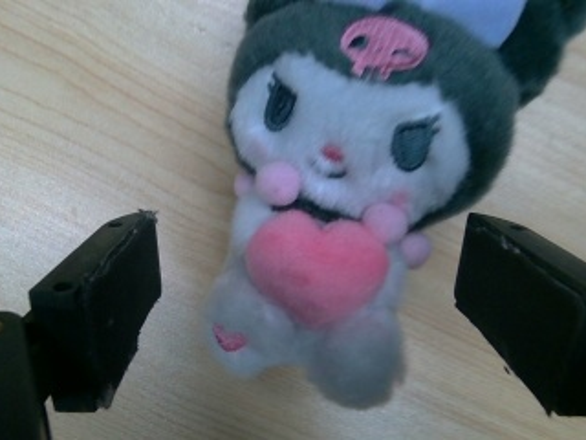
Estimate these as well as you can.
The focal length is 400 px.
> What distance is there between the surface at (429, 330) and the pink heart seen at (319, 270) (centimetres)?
~7.7 cm
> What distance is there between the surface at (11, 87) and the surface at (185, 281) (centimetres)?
~8.5 cm
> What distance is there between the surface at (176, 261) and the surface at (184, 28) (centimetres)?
~7.7 cm
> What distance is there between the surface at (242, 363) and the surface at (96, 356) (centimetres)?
~3.5 cm
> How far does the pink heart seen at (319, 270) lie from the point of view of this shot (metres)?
~0.084 m
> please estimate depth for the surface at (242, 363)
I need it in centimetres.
~9.0 cm
